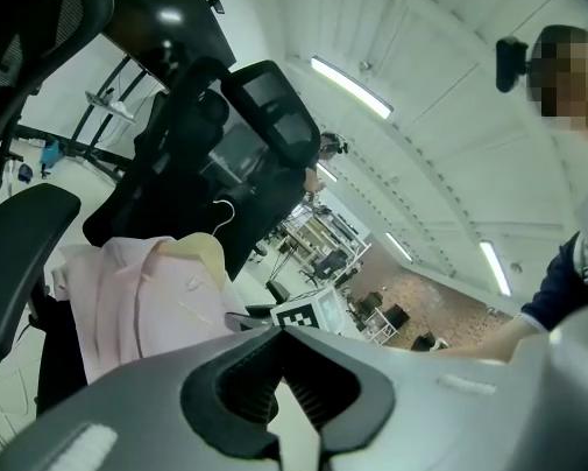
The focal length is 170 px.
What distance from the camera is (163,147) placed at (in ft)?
1.083

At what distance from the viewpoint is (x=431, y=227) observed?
333.9cm

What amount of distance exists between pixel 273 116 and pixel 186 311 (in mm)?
526

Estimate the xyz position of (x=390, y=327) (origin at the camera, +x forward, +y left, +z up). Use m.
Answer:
(3.684, -2.365, -2.195)

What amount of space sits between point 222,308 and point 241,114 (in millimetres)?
481

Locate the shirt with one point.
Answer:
[133, 303]

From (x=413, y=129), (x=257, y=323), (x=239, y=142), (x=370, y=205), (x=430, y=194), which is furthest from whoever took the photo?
(x=370, y=205)

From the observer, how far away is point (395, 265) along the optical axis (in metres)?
5.270

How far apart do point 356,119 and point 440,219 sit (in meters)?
2.425

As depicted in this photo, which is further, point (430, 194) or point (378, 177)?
point (378, 177)

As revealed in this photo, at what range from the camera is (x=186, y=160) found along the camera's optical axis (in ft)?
1.242

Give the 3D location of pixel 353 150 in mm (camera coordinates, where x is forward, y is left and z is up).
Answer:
(3623, -1314, 1872)

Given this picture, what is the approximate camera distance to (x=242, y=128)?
0.441 metres

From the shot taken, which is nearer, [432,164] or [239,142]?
[239,142]

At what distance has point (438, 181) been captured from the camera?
219.4 centimetres

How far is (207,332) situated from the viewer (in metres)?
0.264

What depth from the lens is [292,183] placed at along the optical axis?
0.607 metres

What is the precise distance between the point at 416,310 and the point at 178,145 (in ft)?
17.168
